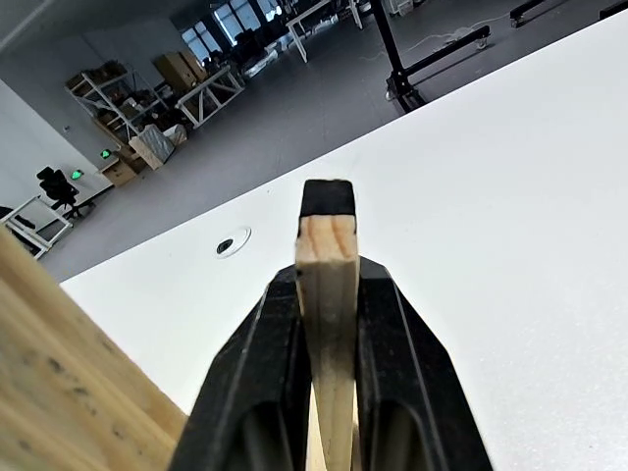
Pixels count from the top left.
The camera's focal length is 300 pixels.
How far away does the surface at (424, 239) sit from the point where this was shot, in cm? Number only. Answer: 23.9
Tell me the distance from the viewpoint to the surface at (280, 218). Report lengths in cm. Number only. Answer: 37.7
What's the camera's distance to the surface at (184, 345), in cm? Number only. Answer: 29.6
Which of these is closer to the viewer: the surface at (451, 304) or the surface at (262, 302)? Answer: surface at (262, 302)
Guess how far the surface at (602, 366) is from the lens. Report lengths in cm. Number only. Answer: 13.8
Estimate the distance that separates the surface at (424, 239) and the surface at (262, 302). Report lengths in cm. Number only. Answer: 19.5
What's the range from the camera to the surface at (520, 168), in cm? Number only. Answer: 24.2
